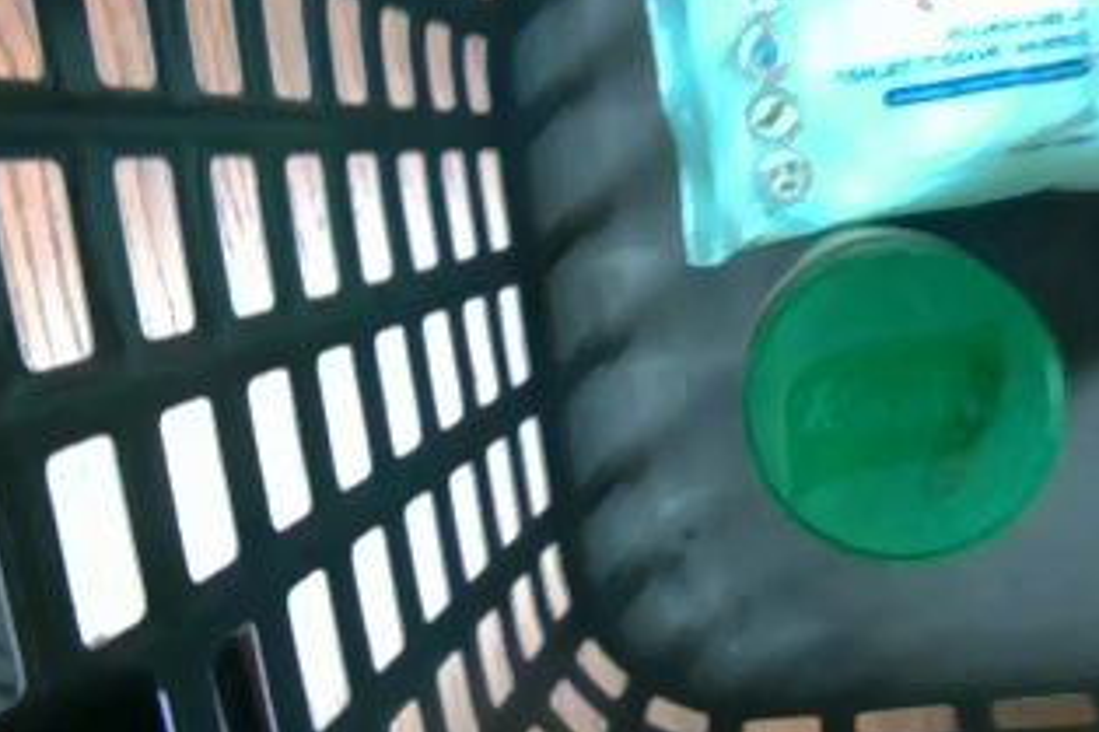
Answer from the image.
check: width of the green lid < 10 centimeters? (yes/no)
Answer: Yes.
